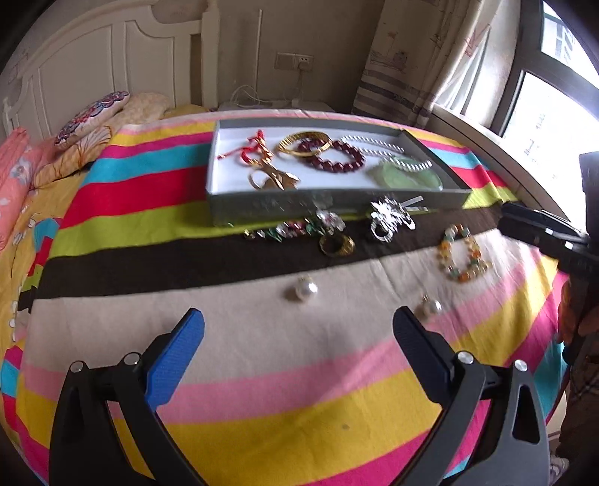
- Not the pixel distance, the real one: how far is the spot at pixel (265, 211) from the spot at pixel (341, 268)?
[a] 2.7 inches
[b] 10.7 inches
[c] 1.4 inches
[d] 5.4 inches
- a
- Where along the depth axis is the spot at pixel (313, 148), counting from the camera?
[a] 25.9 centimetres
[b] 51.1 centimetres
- a
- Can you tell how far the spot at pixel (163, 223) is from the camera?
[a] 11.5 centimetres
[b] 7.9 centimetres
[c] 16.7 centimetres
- c
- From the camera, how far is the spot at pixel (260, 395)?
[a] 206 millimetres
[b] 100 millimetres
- b
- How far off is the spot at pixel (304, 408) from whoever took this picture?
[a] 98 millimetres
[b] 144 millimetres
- a
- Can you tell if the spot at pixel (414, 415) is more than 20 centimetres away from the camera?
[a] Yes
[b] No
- b
